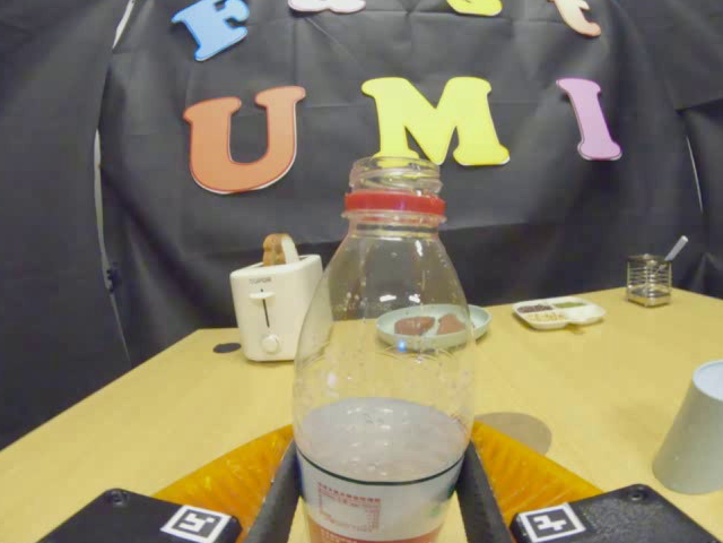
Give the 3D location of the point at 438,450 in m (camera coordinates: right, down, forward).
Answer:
(0.023, 0.061, 0.096)

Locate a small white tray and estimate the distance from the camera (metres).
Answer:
[558, 312], 0.602 metres

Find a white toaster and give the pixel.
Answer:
[275, 307]

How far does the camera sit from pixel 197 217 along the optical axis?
81.8 cm

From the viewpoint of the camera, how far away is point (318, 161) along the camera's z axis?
2.717 feet

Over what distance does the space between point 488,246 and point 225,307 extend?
647mm

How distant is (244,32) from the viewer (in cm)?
81.6

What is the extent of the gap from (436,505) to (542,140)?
1005 millimetres

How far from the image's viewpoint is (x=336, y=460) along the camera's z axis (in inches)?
3.76

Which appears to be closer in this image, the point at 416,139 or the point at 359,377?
the point at 359,377

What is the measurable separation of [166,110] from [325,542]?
1.06 meters

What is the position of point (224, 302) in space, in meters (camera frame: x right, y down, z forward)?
(-0.325, 0.082, 0.831)

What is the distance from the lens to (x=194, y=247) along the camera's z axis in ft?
2.68

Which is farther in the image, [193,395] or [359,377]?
[193,395]

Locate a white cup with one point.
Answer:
(716, 428)

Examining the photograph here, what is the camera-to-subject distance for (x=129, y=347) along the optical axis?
83.6 cm

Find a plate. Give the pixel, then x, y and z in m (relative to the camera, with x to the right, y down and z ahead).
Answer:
[430,336], at (0.019, 0.021, 0.100)

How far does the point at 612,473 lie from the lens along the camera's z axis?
0.18 metres

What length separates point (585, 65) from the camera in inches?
32.91

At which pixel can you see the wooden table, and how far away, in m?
(603, 371), 0.364 m

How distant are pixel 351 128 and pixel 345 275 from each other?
0.83 metres

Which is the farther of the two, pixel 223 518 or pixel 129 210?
pixel 129 210

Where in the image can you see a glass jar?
(647,278)
